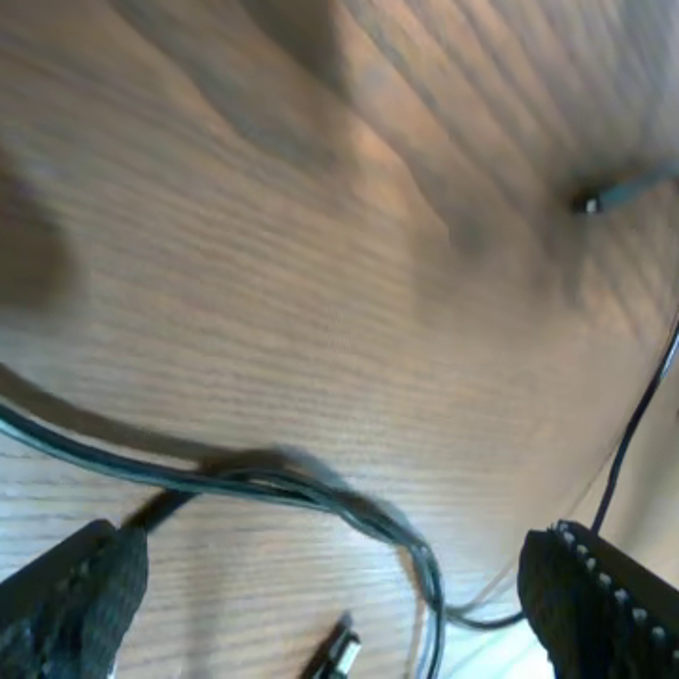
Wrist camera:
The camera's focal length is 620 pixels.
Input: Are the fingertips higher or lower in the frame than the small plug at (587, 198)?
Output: Lower
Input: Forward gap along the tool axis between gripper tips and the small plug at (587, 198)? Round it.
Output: 6 in
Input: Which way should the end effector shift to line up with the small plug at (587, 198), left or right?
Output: Right
